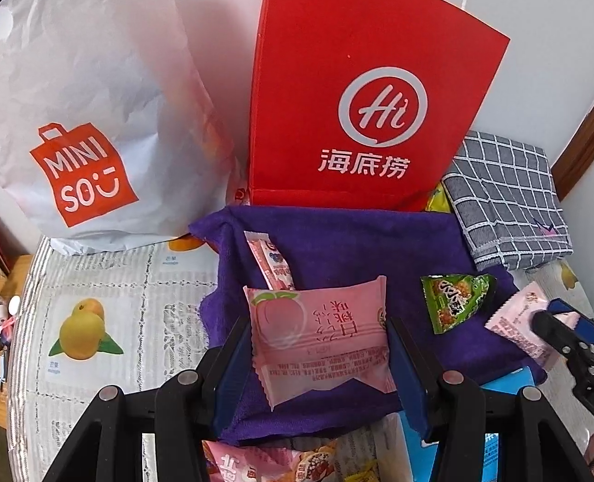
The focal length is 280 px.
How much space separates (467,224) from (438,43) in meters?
0.219

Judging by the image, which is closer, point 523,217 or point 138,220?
point 138,220

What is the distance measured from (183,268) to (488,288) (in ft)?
1.023

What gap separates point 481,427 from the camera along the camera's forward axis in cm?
4.4

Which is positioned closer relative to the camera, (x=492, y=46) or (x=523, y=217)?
(x=492, y=46)

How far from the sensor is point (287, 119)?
22.4 centimetres

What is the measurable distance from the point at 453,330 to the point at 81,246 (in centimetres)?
41.2

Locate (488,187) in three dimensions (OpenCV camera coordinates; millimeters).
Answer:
(283, -84, 345)

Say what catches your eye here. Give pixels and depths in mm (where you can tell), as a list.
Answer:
- pink peach snack packet [320,336]: 104 mm
- white Miniso bag [81,116]
- fruit-print tablecloth [95,322]: 213 mm
- purple towel [348,249]: 307 mm
- green snack packet [456,302]: 252 mm

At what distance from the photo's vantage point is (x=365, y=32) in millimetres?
165

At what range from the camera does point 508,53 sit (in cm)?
25.9

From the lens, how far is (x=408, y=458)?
133 mm

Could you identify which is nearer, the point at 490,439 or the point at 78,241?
the point at 490,439

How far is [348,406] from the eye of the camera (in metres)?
0.190

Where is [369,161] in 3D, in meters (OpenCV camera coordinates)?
(0.072, -0.081, 0.270)

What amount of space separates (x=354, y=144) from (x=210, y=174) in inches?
5.51

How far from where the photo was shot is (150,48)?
5.32 inches

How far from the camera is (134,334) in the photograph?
0.217 metres
